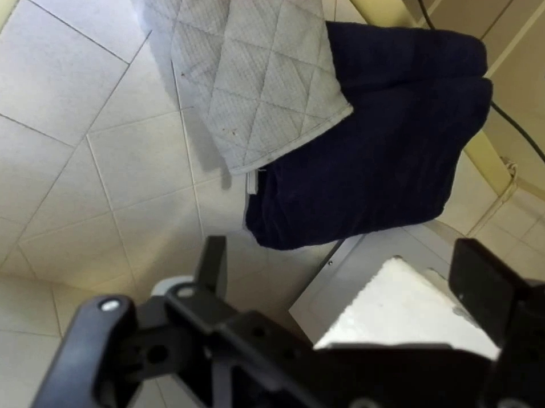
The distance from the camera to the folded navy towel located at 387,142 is twenty-one inches.
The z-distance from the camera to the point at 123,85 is seventeen inches.
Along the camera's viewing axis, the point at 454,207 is thirty-seven inches out.
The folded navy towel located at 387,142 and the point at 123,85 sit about thirteen inches from each other.
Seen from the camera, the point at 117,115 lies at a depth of eighteen inches.
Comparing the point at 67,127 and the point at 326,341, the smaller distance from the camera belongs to the point at 326,341.
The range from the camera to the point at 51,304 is nineteen inches.
